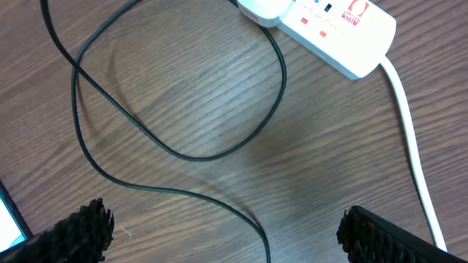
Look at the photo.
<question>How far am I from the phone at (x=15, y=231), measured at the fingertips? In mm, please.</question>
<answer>364 millimeters</answer>
